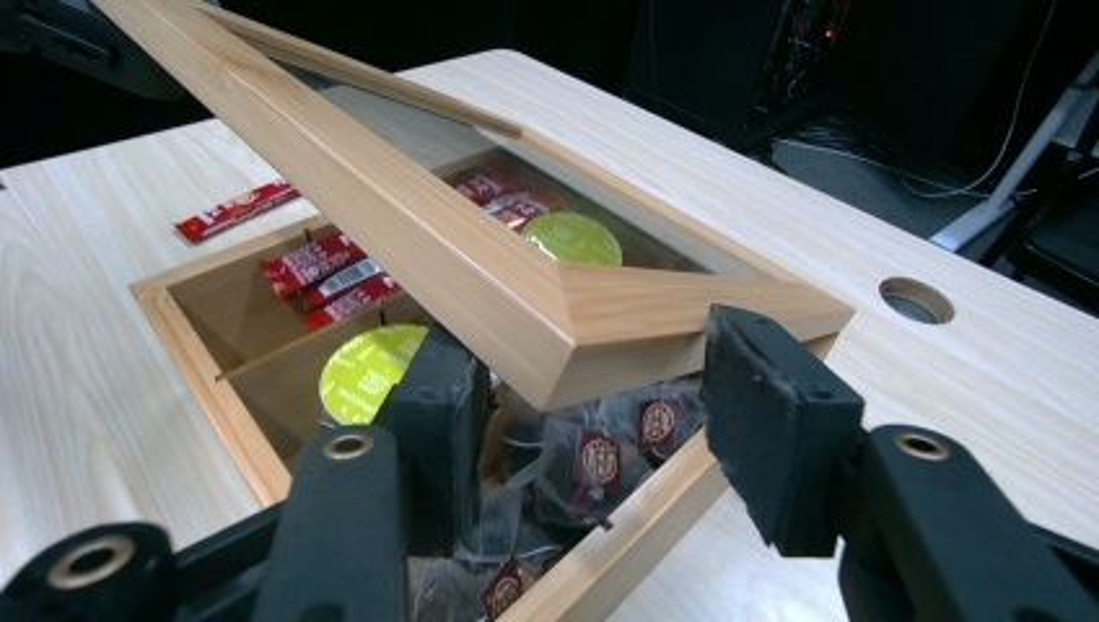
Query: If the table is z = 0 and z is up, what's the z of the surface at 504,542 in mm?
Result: It's 41 mm up.
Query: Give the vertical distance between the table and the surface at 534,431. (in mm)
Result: Its height is 48 mm.
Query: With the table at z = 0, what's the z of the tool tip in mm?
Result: The tips are 166 mm up.
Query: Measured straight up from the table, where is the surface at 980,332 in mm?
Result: It's 0 mm up.
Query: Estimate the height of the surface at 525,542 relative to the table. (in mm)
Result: It's 38 mm up.
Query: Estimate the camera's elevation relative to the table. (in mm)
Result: The camera is at 249 mm.
